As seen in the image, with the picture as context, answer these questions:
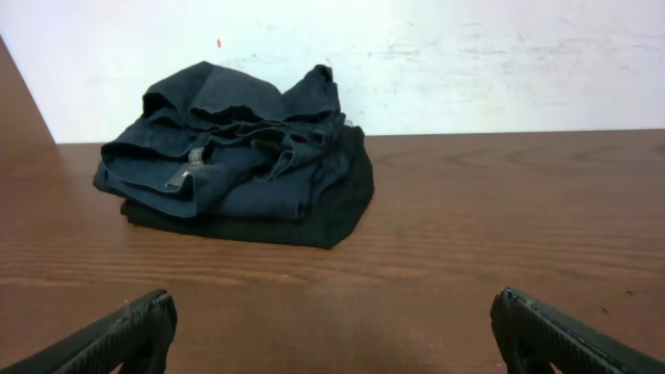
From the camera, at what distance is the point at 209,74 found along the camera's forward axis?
47.3 cm

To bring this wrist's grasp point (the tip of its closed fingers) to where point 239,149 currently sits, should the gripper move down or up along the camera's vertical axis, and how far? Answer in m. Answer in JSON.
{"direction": "up", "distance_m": 0.076}

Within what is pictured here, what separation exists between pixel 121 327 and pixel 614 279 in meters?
0.395

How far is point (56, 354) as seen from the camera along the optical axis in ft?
0.193

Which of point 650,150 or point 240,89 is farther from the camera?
point 650,150

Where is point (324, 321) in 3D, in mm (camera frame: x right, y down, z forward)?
(-9, 114, 286)

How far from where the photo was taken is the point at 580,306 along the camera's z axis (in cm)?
28.9

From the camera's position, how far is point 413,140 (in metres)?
0.593

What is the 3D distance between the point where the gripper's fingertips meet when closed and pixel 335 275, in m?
0.240

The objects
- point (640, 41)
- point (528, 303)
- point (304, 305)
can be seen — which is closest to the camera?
point (528, 303)

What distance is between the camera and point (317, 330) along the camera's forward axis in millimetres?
279

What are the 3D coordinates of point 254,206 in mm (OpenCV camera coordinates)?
(-83, 19, 345)

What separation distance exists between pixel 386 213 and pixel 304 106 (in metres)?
0.163

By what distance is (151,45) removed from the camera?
0.546 meters

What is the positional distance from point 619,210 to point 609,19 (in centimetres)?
31.8

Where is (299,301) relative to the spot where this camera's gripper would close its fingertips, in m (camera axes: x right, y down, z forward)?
(-0.031, 0.070, 0.210)

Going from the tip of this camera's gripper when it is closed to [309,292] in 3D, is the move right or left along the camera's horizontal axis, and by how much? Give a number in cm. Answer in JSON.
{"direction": "left", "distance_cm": 2.3}

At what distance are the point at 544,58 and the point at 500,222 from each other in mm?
332

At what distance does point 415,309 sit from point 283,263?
13.7 cm

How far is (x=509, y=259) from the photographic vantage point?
341mm

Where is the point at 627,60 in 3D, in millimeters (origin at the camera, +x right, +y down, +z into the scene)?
(477, -207, 546)

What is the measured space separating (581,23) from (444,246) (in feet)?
1.459

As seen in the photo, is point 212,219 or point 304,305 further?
point 212,219

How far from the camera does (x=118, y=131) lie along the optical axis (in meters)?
0.627

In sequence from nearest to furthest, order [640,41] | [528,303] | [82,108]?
1. [528,303]
2. [640,41]
3. [82,108]

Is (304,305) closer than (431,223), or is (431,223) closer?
(304,305)

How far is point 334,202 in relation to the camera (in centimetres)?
39.2
